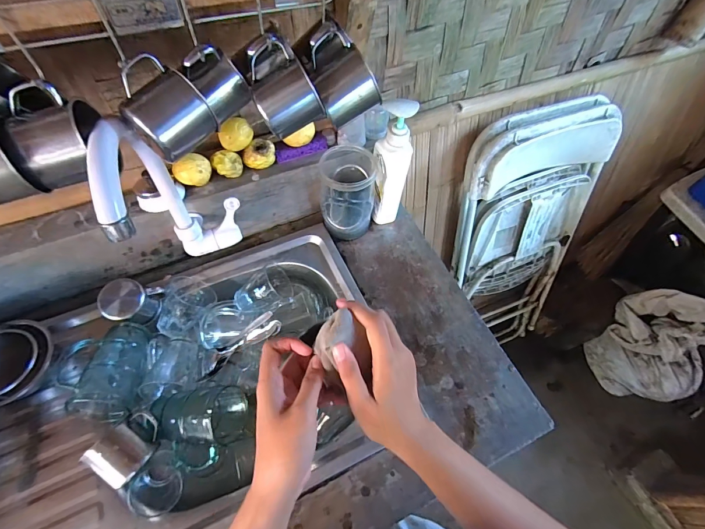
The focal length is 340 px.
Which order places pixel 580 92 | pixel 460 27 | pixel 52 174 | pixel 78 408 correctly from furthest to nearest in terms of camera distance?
1. pixel 580 92
2. pixel 460 27
3. pixel 78 408
4. pixel 52 174

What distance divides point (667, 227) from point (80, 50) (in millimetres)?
2139

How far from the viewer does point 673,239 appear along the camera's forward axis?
5.258 feet

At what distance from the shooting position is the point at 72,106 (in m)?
0.299

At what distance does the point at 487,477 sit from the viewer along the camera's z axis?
0.326 m

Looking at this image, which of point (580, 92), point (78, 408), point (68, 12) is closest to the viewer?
point (68, 12)

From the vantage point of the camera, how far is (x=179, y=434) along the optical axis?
45.3 centimetres

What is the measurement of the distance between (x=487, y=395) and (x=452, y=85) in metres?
0.604

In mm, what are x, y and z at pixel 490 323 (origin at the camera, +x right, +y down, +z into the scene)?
(590, 251, 1472)

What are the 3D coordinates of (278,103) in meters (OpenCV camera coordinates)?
(-0.076, -0.165, 0.354)

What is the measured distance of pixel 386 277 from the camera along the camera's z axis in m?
0.631

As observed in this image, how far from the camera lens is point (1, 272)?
0.520 metres

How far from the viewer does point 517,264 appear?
3.455ft

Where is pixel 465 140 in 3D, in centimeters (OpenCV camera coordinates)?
(27.1, -29.6, 82.2)

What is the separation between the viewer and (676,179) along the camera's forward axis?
127.2 cm

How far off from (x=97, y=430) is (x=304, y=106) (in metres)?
0.514

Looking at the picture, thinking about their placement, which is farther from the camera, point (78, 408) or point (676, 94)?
point (676, 94)

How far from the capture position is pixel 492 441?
49.0cm

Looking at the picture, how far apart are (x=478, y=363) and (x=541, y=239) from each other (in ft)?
2.106

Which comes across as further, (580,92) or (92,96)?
(580,92)

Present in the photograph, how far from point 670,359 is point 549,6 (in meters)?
1.225

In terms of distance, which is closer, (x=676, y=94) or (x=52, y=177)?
(x=52, y=177)

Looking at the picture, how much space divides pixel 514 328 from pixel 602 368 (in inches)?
14.36
